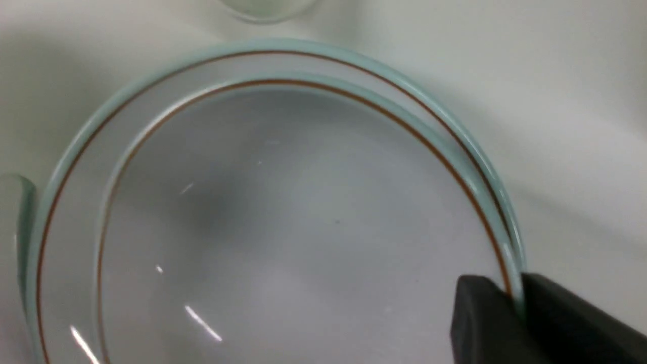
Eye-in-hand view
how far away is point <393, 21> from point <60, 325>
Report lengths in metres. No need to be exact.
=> 0.17
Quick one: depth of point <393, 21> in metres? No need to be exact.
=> 0.18
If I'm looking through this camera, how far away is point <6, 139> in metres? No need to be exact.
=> 0.19
